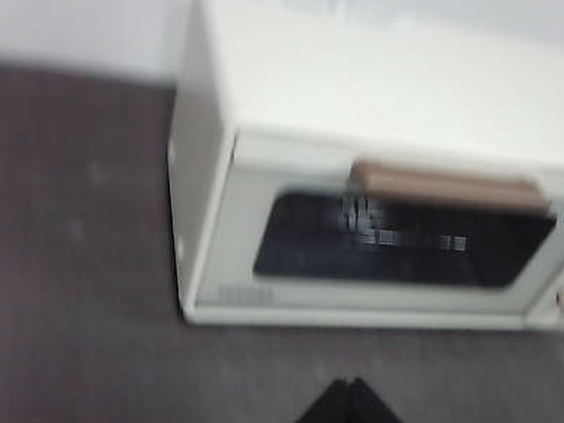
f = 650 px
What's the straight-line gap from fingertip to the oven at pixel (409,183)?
27 cm
